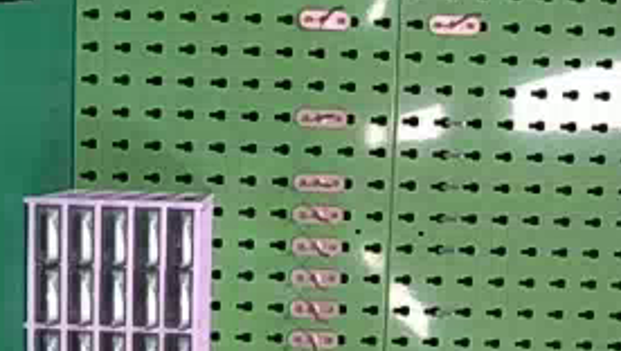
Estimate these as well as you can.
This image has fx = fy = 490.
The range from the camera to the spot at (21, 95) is 0.580 m.
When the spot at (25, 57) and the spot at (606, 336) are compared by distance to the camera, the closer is the spot at (25, 57).
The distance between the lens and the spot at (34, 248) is 0.569 m.
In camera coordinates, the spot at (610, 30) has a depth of 0.803 m.
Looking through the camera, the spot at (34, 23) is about 0.603 m away.
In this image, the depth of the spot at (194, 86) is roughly 0.736 m.
